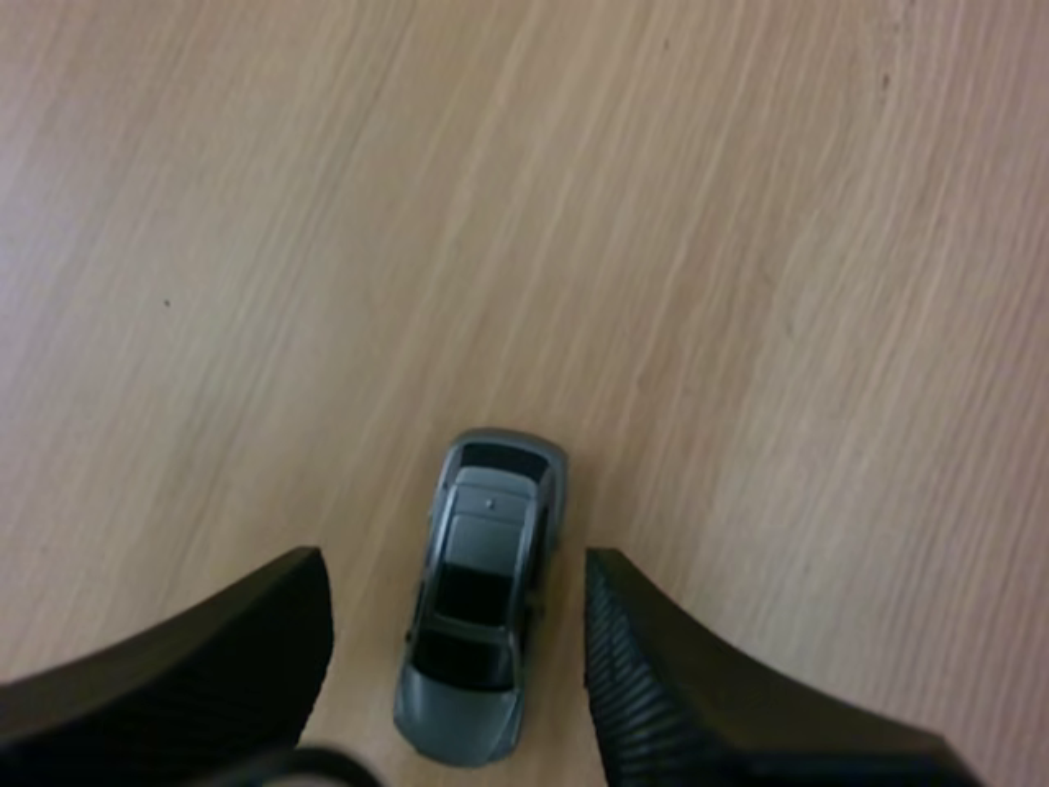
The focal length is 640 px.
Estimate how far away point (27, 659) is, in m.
0.14
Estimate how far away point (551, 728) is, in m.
0.14
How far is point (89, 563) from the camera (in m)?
0.14
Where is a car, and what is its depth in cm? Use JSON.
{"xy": [497, 515], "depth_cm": 12.3}
